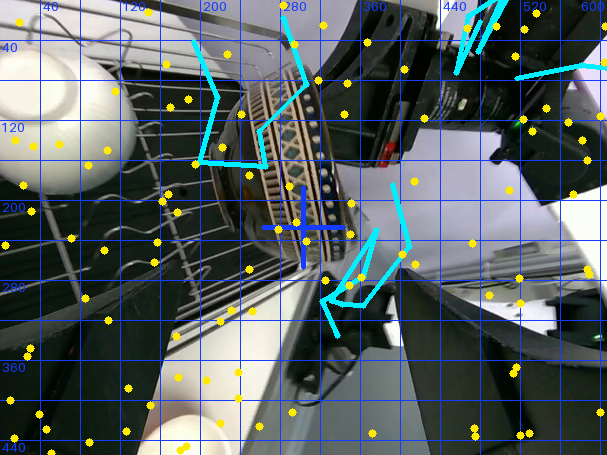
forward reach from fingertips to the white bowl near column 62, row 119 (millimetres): 142
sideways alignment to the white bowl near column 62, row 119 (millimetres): left 165
